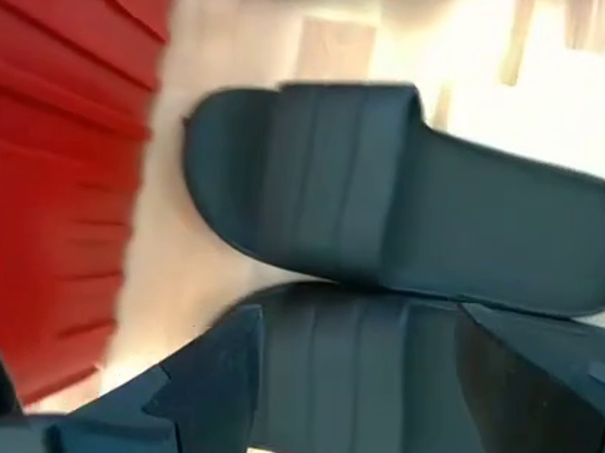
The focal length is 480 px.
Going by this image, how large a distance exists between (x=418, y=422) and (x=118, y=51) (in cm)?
26.0

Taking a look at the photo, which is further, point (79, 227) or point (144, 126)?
point (144, 126)

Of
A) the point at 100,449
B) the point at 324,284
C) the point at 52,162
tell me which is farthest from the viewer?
the point at 324,284

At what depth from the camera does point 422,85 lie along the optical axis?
28.7cm

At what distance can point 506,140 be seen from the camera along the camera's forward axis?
0.277 meters

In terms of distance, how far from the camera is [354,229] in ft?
0.814

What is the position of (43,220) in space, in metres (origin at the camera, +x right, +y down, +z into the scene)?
(-0.123, -0.003, 0.232)

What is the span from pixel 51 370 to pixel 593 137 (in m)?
0.330

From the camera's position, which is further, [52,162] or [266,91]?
[266,91]

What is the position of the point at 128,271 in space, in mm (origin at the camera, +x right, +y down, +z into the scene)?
(-114, 30, 319)

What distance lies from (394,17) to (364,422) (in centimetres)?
23.2

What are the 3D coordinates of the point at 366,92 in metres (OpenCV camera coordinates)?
(0.032, -0.067, 0.242)

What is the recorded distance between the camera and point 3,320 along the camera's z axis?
218 mm

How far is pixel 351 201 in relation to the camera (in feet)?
0.808

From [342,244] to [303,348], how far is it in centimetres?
5.7

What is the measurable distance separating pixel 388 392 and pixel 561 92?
19.5cm

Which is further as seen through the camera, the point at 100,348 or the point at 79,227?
the point at 100,348

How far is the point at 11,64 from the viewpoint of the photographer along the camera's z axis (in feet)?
0.639

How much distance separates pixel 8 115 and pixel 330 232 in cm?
15.2

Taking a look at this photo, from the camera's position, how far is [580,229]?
9.81 inches

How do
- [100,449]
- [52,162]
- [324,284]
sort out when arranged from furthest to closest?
[324,284] > [52,162] > [100,449]

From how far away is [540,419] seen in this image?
71mm

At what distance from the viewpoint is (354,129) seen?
243 millimetres
